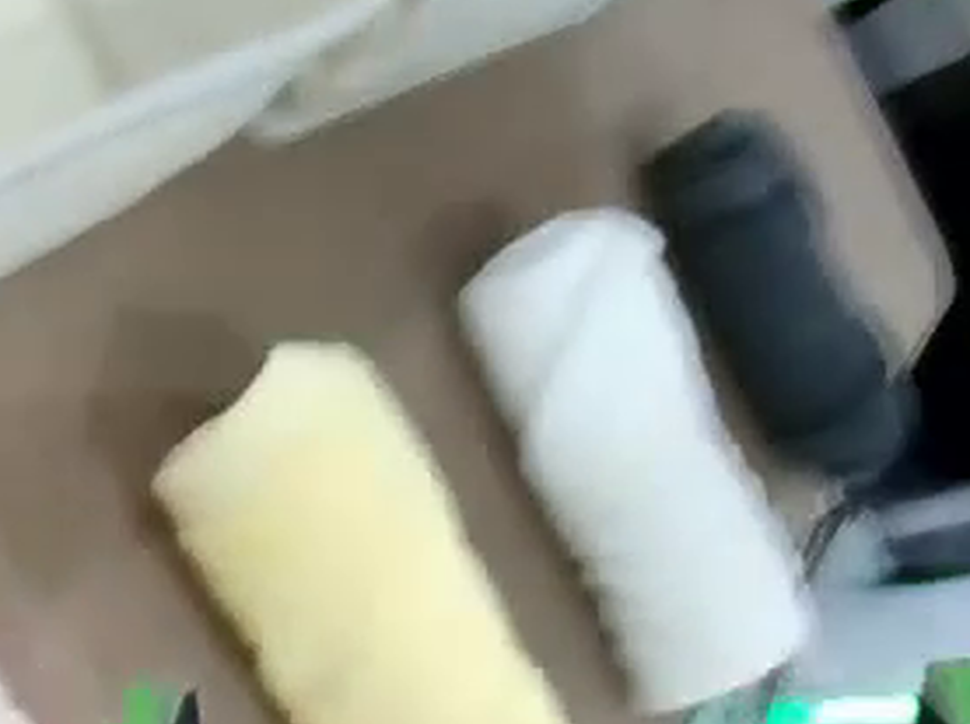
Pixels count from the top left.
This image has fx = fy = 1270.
The real-world length of the white towel at (x=579, y=323) comes to approximately 20.8 cm.
A grasp on the white towel at (x=579, y=323) requires a jaw opening of about 8.0 cm.
Between the white towel at (x=579, y=323) and the fluffy pale yellow terry roll at (x=313, y=508), the distance is 16.1 cm.
The camera is separated from the fluffy pale yellow terry roll by 37.4 cm.
